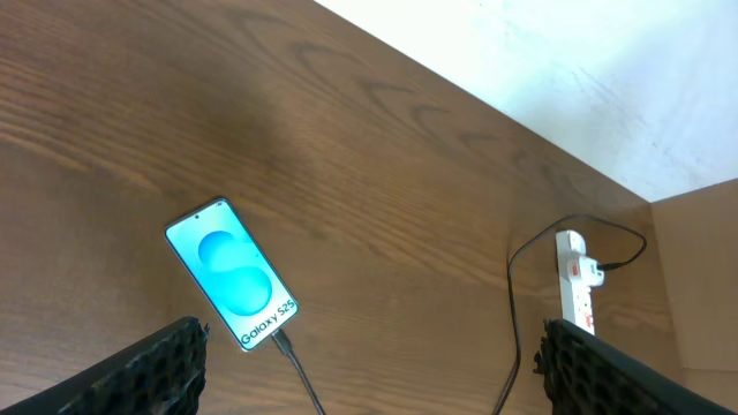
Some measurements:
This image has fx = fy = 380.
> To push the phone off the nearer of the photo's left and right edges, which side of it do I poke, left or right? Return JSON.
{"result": "right"}
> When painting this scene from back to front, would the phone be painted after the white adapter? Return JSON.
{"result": "yes"}
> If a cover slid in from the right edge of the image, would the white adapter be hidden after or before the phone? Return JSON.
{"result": "before"}
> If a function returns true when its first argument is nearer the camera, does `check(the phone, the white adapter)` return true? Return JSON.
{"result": "yes"}
